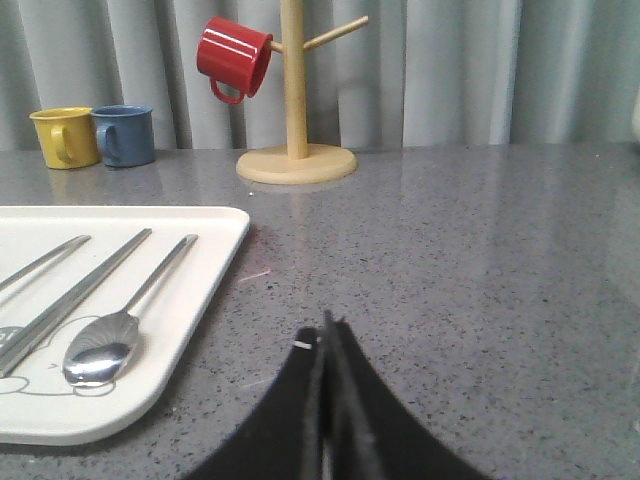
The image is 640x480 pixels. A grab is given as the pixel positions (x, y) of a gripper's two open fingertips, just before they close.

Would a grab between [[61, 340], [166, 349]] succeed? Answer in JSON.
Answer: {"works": true}

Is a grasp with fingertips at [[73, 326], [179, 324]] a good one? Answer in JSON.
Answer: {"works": false, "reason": "slips"}

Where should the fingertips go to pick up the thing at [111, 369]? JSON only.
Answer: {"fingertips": [[61, 345], [159, 348]]}

